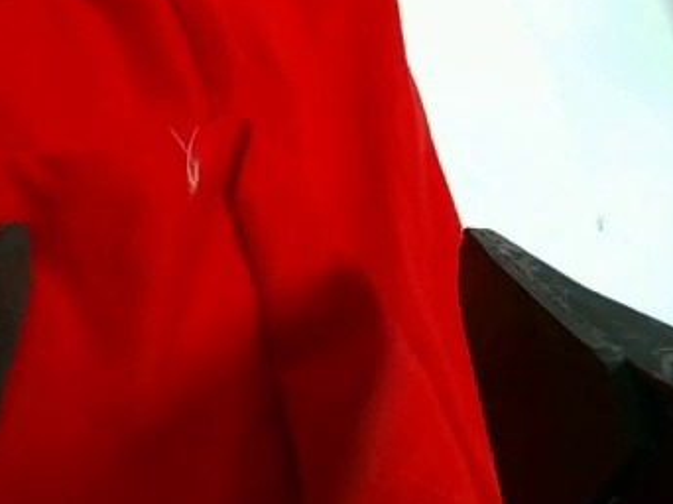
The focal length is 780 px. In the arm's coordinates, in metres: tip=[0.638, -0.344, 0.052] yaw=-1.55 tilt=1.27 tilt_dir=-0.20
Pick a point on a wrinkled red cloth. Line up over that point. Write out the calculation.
Wrinkled red cloth: pixel (46, 32)
Where the gripper would land: (172, 263)
Error right in the image ≈ -0.032 m
Error up in the image ≈ 0.049 m
Image right, in the arm's axes = (cos(yaw), sin(yaw)) = (cos(-1.55), sin(-1.55)) = (0.021, -1.000)
Image up, in the arm's axes = (-sin(yaw), cos(yaw)) = (1.000, 0.021)
Move = error right * image right + error up * image up = -0.032 * (0.021, -1.000) + 0.049 * (1.000, 0.021) = (0.048, 0.033) m
Goal = tip + move = (0.638, -0.344) + (0.048, 0.033) = (0.686, -0.311) m
Distance to move = sqrt(0.048^2 + 0.033^2) = 0.058 m
Lined up before the move (within 0.02 m)? 0.058 >= 0.02, so no
